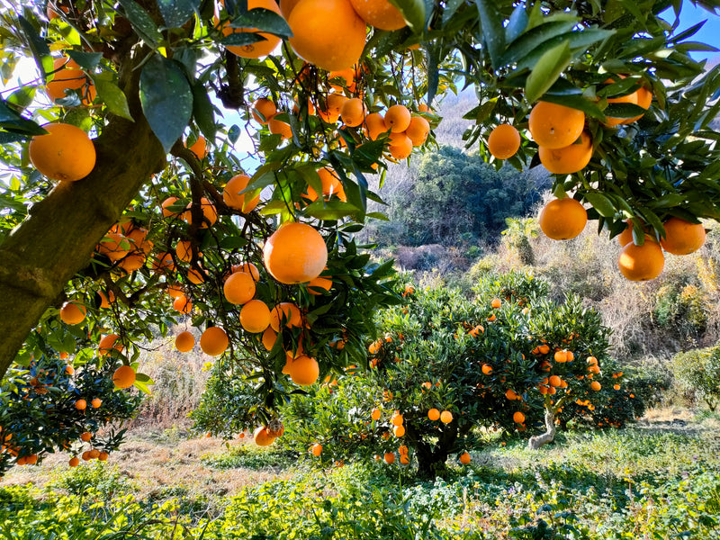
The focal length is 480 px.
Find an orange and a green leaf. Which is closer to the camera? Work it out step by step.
Orange: at (62, 153), depth ≈ 60.0 cm
Green leaf: at (166, 99), depth ≈ 41.1 cm
Depths: 41.1 < 60.0
Answer: green leaf
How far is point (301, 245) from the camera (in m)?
0.622
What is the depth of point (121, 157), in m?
0.675
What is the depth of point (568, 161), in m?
0.588
